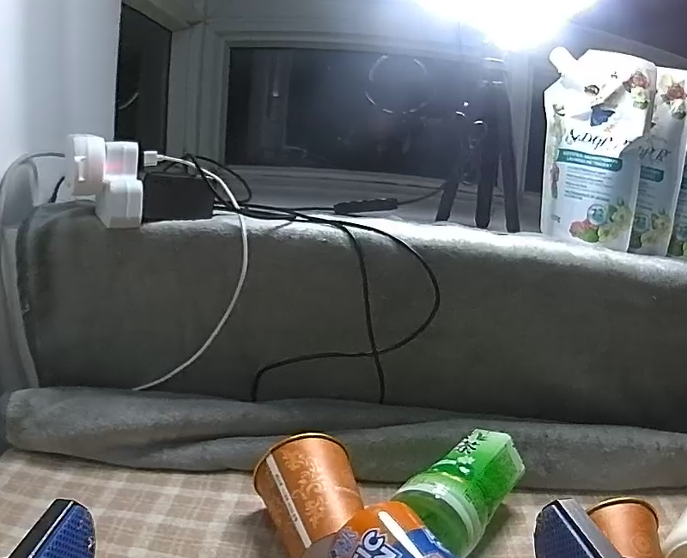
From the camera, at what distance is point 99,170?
1.296 ft

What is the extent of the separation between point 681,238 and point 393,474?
1.419ft

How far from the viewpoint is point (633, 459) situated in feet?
1.299

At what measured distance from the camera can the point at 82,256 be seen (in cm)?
42.0

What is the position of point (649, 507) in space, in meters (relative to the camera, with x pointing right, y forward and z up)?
(0.206, 0.282, -0.142)

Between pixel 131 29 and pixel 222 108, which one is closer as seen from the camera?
pixel 131 29

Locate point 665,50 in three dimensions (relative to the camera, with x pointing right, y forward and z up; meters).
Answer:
(0.800, 1.050, 0.597)

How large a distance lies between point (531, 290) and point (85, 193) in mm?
376

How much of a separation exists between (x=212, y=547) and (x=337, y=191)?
95.5cm

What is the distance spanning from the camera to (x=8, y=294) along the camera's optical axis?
1.380 feet

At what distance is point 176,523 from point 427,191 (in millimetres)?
970

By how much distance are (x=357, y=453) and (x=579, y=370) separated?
209 millimetres

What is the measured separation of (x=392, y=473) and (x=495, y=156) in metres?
0.301

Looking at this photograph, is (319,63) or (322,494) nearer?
(322,494)

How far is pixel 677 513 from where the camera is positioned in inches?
14.41

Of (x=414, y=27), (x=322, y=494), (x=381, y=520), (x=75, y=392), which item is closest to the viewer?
(x=381, y=520)

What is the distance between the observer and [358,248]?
0.415 metres

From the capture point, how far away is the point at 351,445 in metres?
0.405

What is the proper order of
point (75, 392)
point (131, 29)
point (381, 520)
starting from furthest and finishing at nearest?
point (131, 29), point (75, 392), point (381, 520)

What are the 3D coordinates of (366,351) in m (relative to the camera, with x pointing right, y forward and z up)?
(0.019, 0.430, -0.059)

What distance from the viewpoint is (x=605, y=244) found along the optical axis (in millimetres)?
516

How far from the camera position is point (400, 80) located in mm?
1132

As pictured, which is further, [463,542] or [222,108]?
[222,108]
